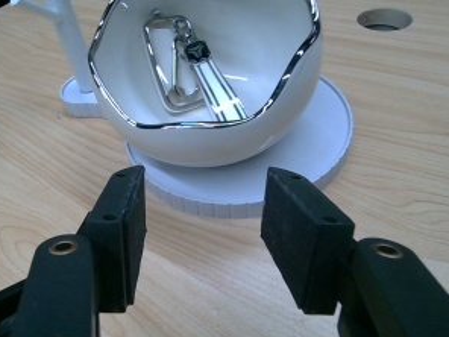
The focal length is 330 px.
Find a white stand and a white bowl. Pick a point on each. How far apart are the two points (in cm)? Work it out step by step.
White stand: pixel (59, 17), depth ≈ 25.3 cm
White bowl: pixel (263, 34), depth ≈ 22.9 cm
Offset across the image ≈ 15.2 cm
Depth offset = 25.3 - 22.9 = 2.4 cm
Straight-line distance = √(offset across the image² + depth offset²) = √(15.2² + 2.4²) = 15.4 cm
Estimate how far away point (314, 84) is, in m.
0.18
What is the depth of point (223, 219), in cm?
20.9
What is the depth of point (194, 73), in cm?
21.9
